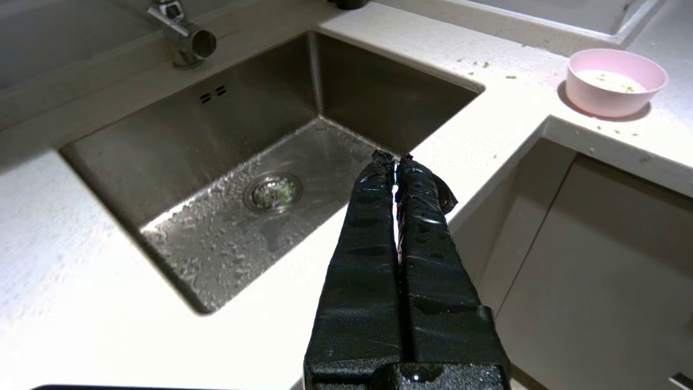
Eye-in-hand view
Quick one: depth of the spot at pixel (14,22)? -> 52.0 cm
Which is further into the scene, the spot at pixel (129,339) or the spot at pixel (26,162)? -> the spot at pixel (26,162)
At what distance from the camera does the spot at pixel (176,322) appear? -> 33.9 cm
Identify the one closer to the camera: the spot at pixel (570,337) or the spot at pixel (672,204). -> the spot at pixel (672,204)
